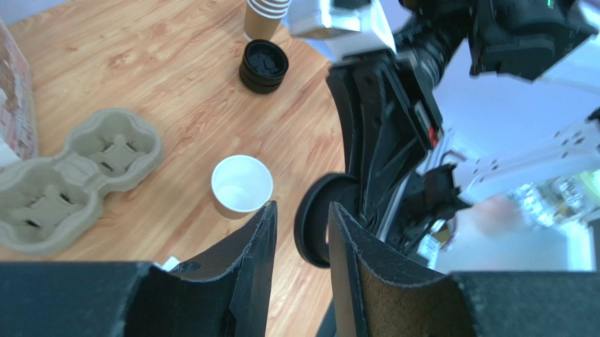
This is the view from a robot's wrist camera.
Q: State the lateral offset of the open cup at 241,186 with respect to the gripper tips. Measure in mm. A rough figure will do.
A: Left by 108 mm.
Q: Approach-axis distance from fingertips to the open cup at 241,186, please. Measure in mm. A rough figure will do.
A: 232 mm.
